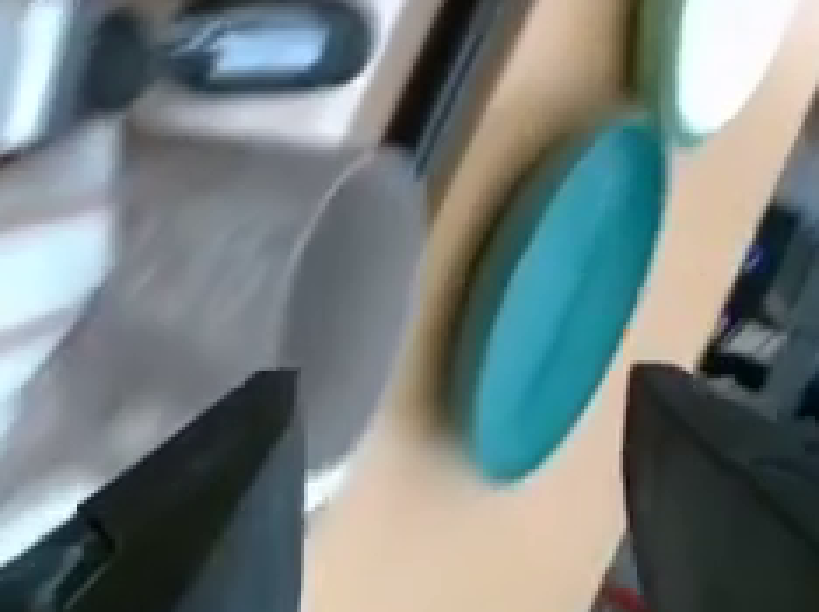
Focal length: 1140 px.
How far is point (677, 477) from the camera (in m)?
0.09
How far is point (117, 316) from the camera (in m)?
0.33
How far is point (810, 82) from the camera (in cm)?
121.2
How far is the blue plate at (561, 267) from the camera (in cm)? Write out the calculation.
Real size ~ 24.0 cm
Edge pixels: (480, 470), (624, 121)
Size in pixels = sqrt((624 - 480)**2 + (470 - 121)**2) = 378 px
Depth = focal length * real size / size in pixels = 1140 * 24.0 / 378 = 72.4 cm
